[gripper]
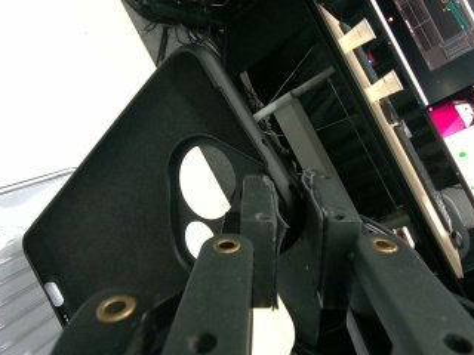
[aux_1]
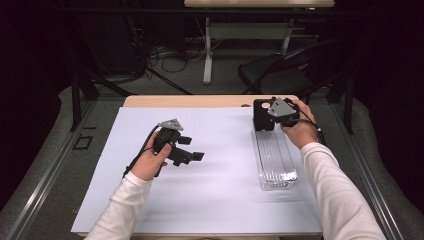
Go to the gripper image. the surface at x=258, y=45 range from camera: 61.6 inches
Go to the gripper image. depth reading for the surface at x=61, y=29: 11.5 inches
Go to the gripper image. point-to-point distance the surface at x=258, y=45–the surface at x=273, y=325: 57.4 inches
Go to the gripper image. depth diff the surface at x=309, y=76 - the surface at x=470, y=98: 17.3 inches
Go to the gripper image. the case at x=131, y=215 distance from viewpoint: 5.4 inches
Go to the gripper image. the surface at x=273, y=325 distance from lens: 14.1 inches
